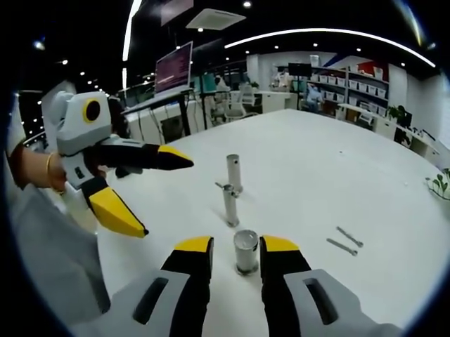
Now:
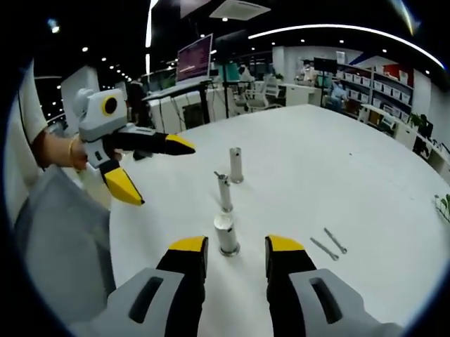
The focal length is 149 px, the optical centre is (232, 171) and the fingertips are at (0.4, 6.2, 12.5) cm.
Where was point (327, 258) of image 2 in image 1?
[346, 254]
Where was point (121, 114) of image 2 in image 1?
[105, 122]
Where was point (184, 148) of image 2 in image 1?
[180, 161]
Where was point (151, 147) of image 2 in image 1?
[141, 162]
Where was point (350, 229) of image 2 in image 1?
[360, 223]
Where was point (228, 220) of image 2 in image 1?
[251, 239]
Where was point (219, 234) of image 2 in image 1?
[238, 253]
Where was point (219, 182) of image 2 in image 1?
[224, 193]
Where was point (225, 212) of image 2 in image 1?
[231, 227]
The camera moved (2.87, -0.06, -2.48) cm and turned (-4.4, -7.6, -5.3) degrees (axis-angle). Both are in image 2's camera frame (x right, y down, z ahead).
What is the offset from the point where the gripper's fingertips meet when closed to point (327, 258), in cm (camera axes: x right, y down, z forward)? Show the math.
In image 1: (346, 254)
Lens distortion: too large to triangulate
Depth: about 13.9 cm
Right of the camera: about 12.2 cm
Down from the camera: about 11.2 cm
Offset = (right, down, depth) - fingertips = (12.2, 11.2, 13.9) - (0.4, 6.2, 12.5) = (11.8, 5.0, 1.4) cm
Between the fingers? no
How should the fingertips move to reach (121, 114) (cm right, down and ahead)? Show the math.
In image 1: (105, 122)
Lens distortion: too large to triangulate
Depth: about 16.0 cm
Right of the camera: about -15.9 cm
Down from the camera: about -8.2 cm
Offset = (right, down, depth) - fingertips = (-15.9, -8.2, 16.0) - (0.4, 6.2, 12.5) = (-16.3, -14.4, 3.5) cm
Between the fingers? no
